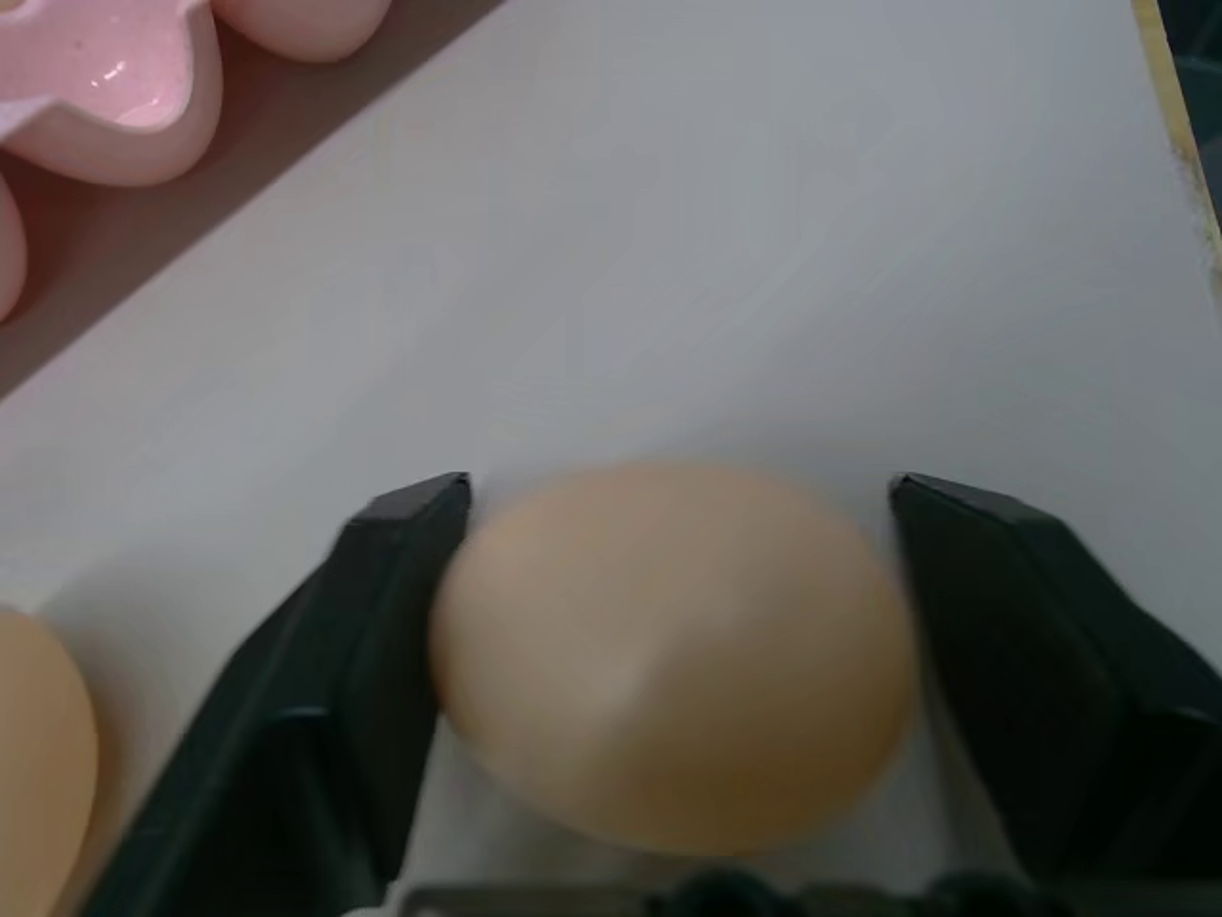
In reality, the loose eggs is 0.049 m wide.
